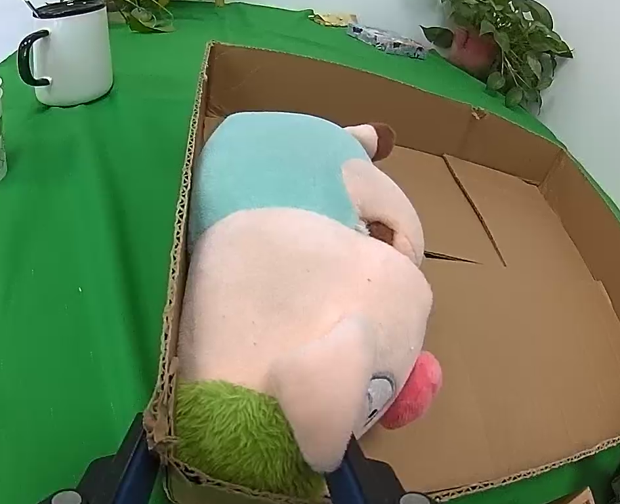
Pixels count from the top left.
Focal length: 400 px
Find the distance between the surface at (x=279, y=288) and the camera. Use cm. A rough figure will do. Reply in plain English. From the lens, the surface at (x=279, y=288) is about 12 centimeters away.
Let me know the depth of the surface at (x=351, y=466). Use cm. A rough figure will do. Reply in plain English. The distance between the lens and the surface at (x=351, y=466) is 9 centimeters.
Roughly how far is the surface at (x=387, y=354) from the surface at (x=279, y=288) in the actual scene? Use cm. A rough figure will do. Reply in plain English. A straight line from the surface at (x=387, y=354) to the surface at (x=279, y=288) would be 4 centimeters long.
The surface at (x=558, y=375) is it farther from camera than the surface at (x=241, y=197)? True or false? true
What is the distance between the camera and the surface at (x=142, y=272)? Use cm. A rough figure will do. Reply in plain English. The distance from the camera to the surface at (x=142, y=272) is 22 centimeters.
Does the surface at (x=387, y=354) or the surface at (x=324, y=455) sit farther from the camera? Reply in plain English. Between the surface at (x=387, y=354) and the surface at (x=324, y=455), the greater distance from the camera belongs to the surface at (x=387, y=354).
